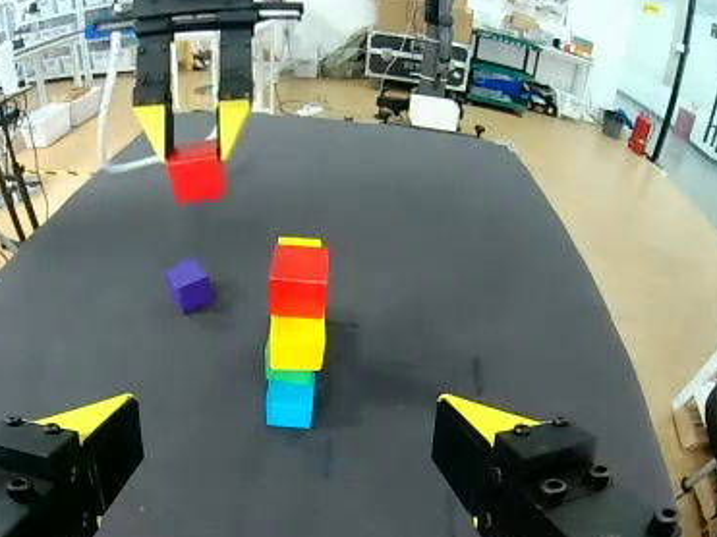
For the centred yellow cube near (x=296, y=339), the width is 3.0 cm.
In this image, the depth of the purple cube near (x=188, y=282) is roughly 33.4 cm.
